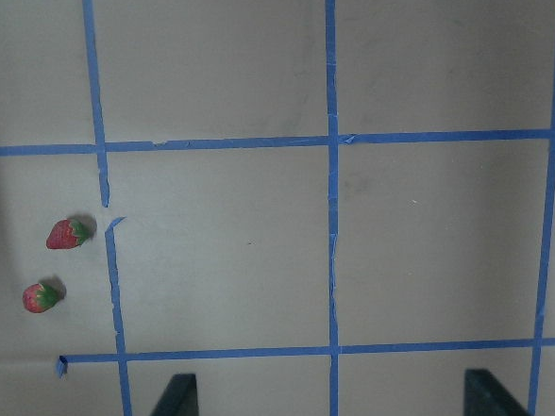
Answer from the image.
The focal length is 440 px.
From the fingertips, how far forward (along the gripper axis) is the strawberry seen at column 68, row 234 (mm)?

290 millimetres.

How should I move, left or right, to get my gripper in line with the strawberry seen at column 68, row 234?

Left.

